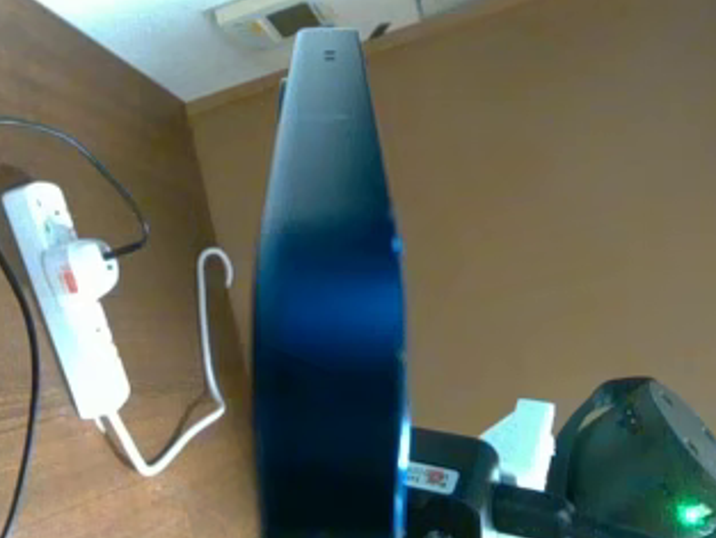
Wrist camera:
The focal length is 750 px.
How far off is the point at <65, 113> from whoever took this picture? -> Around 749 millimetres.
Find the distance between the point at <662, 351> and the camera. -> Around 913 millimetres.
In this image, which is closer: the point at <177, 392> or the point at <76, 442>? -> The point at <76, 442>.
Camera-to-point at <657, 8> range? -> Around 946 millimetres.
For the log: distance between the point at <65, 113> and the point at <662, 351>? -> Around 733 millimetres.
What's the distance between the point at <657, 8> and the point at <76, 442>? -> Around 836 millimetres.
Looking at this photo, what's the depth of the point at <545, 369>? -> Around 943 millimetres.
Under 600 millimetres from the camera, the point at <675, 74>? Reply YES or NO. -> NO.
